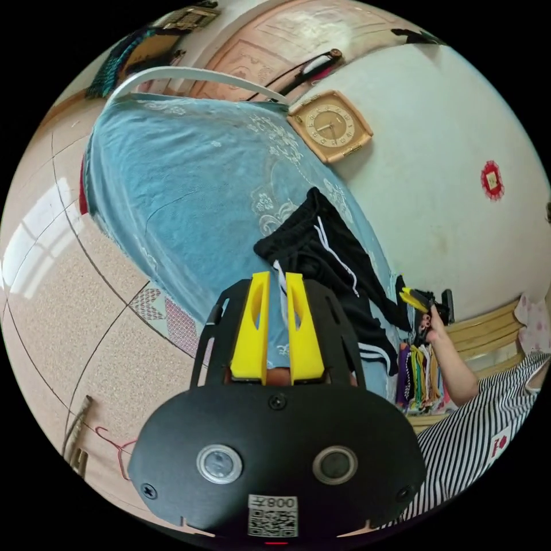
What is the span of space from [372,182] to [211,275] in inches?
47.53

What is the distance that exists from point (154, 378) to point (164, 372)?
6.1cm

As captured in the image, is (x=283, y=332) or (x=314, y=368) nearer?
(x=314, y=368)

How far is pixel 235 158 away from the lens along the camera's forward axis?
326 mm

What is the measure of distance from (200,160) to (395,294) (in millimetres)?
1370

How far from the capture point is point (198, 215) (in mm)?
237

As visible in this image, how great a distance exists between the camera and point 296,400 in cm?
4.8

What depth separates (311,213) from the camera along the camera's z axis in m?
0.448

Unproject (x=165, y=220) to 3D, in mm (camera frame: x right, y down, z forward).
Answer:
(-176, -94, 206)

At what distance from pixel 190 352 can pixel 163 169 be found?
0.758 meters

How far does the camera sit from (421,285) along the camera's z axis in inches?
48.94

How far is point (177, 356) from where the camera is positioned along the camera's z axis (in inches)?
24.74

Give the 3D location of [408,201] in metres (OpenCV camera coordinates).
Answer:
(0.952, -0.567, 0.850)

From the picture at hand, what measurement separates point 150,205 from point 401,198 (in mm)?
1364

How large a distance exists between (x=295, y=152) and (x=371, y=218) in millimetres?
806

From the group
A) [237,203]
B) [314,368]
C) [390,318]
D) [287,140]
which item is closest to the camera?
[314,368]

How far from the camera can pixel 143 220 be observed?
194 millimetres

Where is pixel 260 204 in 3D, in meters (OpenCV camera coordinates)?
(-0.038, -0.173, 0.342)

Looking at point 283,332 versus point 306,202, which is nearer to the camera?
point 283,332

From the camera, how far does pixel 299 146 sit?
2.156ft

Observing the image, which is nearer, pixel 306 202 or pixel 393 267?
pixel 306 202

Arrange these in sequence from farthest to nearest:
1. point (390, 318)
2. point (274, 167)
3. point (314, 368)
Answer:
1. point (390, 318)
2. point (274, 167)
3. point (314, 368)

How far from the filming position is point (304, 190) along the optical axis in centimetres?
51.8
